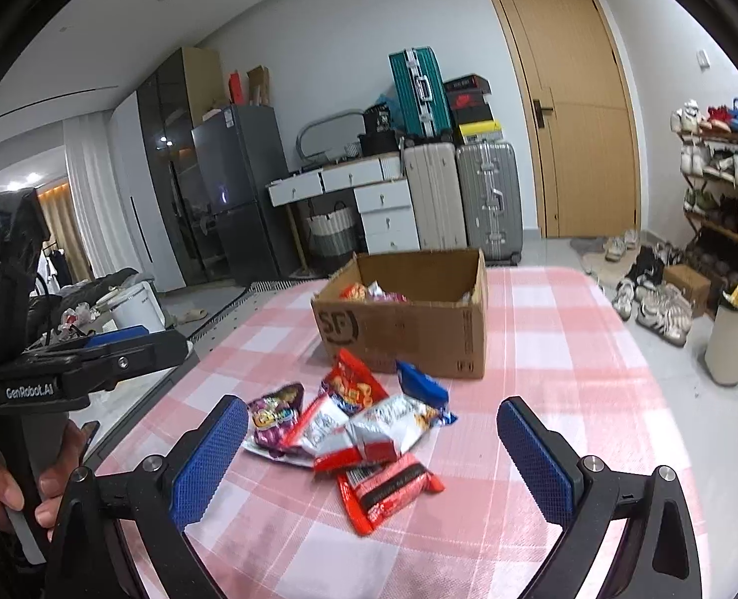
Ranking the point at <365, 303> and the point at <492, 520> by distance from the camera, which comes out farther? Reply in plain English. Answer: Looks like the point at <365, 303>.
Nearer to camera: the point at <243, 272>, or the point at <335, 535>? Reply in plain English. Answer: The point at <335, 535> is in front.
What depth does the camera see the point at <275, 261> at, in cm? Reply in plain English. Answer: About 255.8 cm from the camera.
What distance is the point at <298, 416> from the camera at, in cm? Reply in plain English. Answer: Its depth is about 30.2 cm.
Please report the distance between the lens and the point at <320, 503>. Use cm. Reply in plain English. Answer: It's 24.5 cm away.
